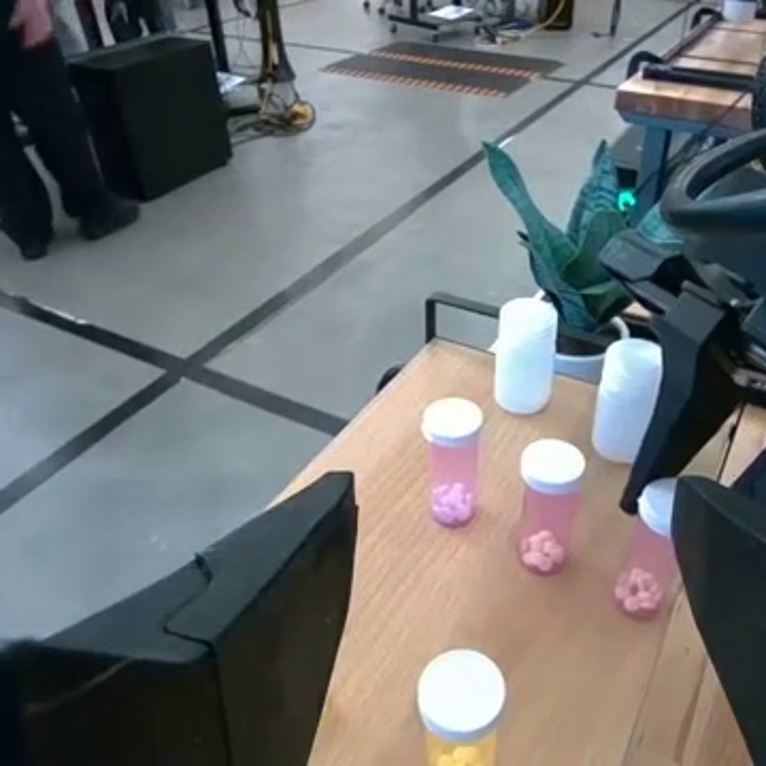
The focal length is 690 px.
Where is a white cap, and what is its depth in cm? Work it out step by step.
Position in the image: (458, 679)
Opposite edges: (418, 695), (505, 695)
Apparent size = 505 - 418 = 87 px
Actual size ≈ 2.6 cm
Distance from the camera = focal length · actual size / apparent size = 690 · 2.6 / 87 = 20.6 cm
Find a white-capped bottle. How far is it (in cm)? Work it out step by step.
Position in the image: (526, 343)
Opposite edges: (520, 414), (526, 299)
Apparent size = √((526 - 520)² + (414 - 299)²) = 115 px
Actual size ≈ 6.5 cm
Distance from the camera = focal length · actual size / apparent size = 690 · 6.5 / 115 = 39.0 cm
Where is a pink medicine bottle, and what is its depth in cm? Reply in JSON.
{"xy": [647, 575], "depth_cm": 30.1}
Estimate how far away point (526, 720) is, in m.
0.258
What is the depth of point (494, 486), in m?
0.350
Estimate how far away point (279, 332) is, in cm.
219.0
